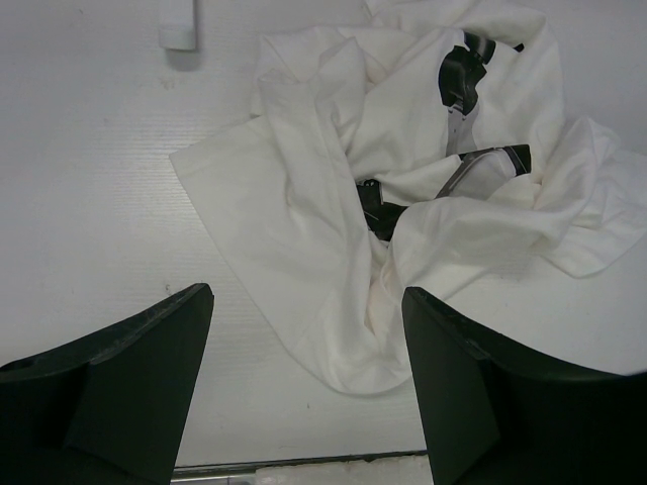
Give me the depth of the hem at (x=308, y=308). Report lengths in metres. Leave out the unit.
0.340
Need to know how much deeper the spot at pixel (x=615, y=143) is than the spot at pixel (x=97, y=374). Report lengths in metres. Leave out the unit.
0.291
What's the depth to the spot at pixel (x=350, y=356)? Report lengths in metres. Leave out the unit.
0.339
